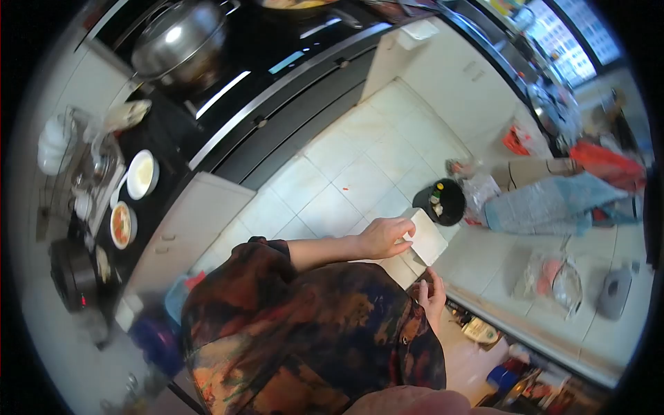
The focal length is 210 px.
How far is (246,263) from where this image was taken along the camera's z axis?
0.256 meters

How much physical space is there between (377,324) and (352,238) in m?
0.191

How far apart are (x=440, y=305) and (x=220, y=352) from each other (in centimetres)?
43.0

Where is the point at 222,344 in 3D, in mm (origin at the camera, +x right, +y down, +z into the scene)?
(-94, 108, 136)

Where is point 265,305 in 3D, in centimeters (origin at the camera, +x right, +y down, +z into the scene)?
(-7.1, 9.1, 19.4)

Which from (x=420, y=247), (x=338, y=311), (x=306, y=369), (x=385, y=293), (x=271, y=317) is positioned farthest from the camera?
(x=420, y=247)

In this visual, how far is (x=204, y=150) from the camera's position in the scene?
0.513m

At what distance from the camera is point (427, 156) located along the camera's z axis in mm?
1324

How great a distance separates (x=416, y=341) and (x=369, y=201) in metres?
1.070

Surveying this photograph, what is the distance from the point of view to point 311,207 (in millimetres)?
1294

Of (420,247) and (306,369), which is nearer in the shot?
(306,369)

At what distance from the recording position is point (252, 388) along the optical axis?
12.2cm

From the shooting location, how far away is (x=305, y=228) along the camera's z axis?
1296 mm

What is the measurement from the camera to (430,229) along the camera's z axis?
3.634 ft

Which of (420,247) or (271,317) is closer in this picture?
(271,317)

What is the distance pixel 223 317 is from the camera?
0.159 meters

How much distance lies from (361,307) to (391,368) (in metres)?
0.093

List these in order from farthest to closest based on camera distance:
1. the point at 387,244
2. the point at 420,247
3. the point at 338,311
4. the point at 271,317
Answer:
the point at 420,247
the point at 387,244
the point at 338,311
the point at 271,317

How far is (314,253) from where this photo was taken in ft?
1.337

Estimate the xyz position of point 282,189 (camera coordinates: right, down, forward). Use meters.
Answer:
(-0.326, -0.165, 1.283)

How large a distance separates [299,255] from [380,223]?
0.172 metres

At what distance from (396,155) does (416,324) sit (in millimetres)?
1196
